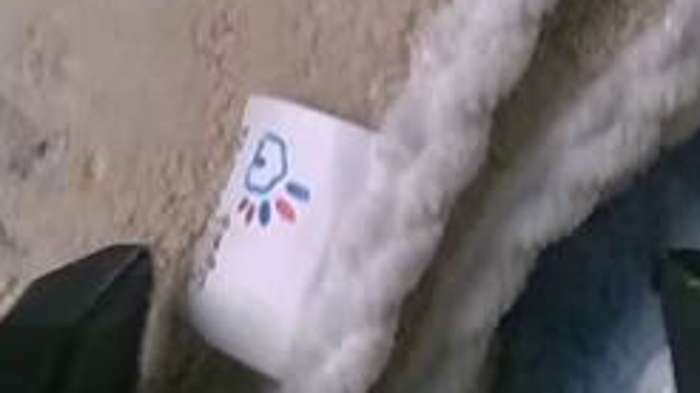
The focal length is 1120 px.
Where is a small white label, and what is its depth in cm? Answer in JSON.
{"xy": [305, 160], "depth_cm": 11.2}
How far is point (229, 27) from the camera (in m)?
0.133
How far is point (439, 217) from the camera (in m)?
0.102
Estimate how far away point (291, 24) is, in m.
0.123
